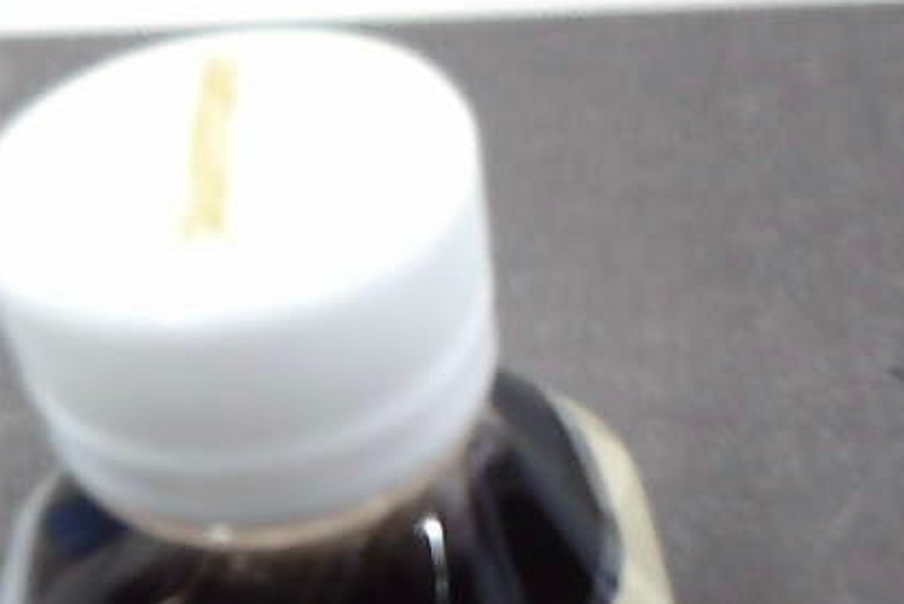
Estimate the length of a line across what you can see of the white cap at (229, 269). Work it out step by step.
True span ≈ 3.2 cm
Endpoints: (206, 36), (255, 525)
Apparent span = √((255 - 206)² + (525 - 36)²) = 491 px
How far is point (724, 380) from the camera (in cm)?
33.0
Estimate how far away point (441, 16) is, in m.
0.542
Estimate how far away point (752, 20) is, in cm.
50.3
